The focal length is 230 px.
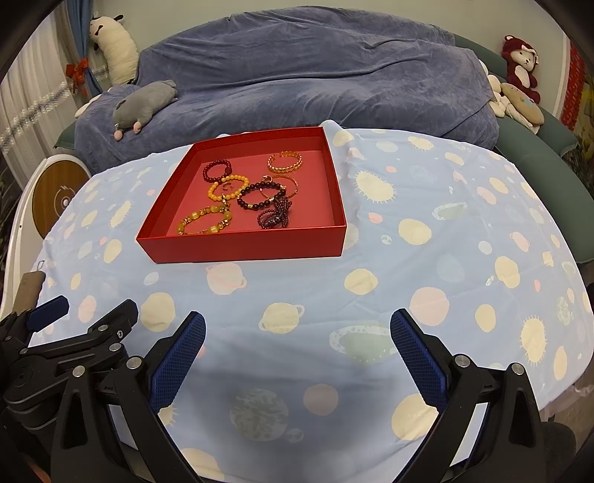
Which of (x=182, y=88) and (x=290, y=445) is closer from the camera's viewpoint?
(x=290, y=445)

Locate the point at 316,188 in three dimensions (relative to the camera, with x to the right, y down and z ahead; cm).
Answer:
(2.6, -8.9, 32.6)

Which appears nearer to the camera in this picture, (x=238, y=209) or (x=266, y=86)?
(x=238, y=209)

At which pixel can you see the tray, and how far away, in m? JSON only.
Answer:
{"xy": [241, 249], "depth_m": 0.239}

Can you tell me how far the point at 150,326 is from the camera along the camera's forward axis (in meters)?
0.211

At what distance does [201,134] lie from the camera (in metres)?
0.816

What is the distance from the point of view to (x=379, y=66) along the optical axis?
2.868 feet

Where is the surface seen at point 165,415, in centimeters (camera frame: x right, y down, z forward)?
(-12.9, 16.0, 15.3)

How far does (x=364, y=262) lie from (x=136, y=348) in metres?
0.277

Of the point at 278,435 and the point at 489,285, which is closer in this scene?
the point at 278,435

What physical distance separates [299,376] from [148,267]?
0.234 m

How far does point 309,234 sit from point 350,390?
0.149 metres

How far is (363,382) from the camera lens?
171mm

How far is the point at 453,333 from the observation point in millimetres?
186

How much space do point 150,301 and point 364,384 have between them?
0.249 m

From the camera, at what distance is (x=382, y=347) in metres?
0.189

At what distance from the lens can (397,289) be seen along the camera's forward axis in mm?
223

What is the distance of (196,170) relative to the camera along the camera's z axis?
1.257 ft
